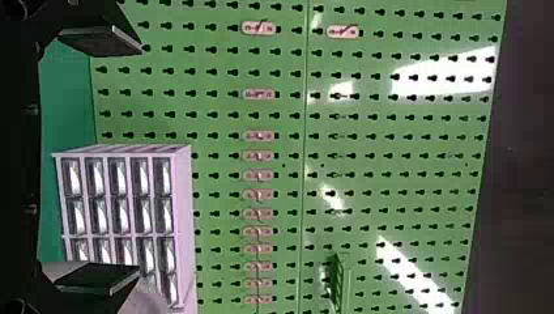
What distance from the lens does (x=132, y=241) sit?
55.5cm

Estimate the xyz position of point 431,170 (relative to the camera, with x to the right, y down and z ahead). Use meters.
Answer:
(0.416, 0.031, 0.747)

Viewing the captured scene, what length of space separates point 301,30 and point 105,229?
61.1 centimetres

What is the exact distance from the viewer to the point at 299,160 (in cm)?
71.2

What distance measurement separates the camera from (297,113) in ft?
2.33

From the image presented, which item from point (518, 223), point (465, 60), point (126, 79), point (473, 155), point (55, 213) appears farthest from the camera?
point (518, 223)

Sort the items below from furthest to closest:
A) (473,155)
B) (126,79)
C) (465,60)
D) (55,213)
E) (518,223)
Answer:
(518,223), (473,155), (465,60), (126,79), (55,213)

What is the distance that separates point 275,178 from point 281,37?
0.34m

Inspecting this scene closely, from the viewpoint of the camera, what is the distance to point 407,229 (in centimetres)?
77.2

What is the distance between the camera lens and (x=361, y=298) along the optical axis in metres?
0.80

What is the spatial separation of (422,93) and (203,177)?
1.936 feet

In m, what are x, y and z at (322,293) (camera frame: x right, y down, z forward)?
(0.129, 0.376, 0.784)

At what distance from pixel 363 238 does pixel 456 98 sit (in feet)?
1.43

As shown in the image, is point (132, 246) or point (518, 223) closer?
point (132, 246)

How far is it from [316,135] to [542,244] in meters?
0.84

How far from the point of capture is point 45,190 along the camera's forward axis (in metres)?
0.51

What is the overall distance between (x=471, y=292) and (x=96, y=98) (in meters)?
1.23

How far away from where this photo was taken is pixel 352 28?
66.0 cm

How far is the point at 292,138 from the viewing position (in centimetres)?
72.0

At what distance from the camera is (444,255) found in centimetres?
79.5

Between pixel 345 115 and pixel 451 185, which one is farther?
pixel 451 185

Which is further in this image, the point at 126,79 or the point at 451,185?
the point at 451,185

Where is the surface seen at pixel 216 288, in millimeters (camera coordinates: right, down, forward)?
(-160, 347, 754)
